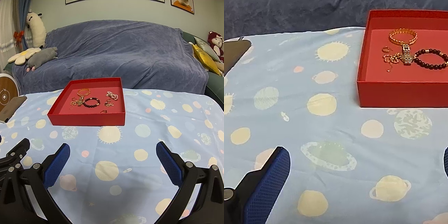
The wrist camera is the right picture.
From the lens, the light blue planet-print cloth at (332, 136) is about 28.4 centimetres away.
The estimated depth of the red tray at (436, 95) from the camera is 26.7 centimetres.
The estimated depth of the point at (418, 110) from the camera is 28.8 centimetres.
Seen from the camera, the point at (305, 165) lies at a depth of 26.2 centimetres.
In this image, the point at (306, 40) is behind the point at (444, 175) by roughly 23.9 centimetres.
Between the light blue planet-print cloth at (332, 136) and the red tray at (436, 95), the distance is 15.0 centimetres.
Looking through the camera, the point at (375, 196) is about 22.2 centimetres away.
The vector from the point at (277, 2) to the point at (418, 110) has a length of 85.1 centimetres.
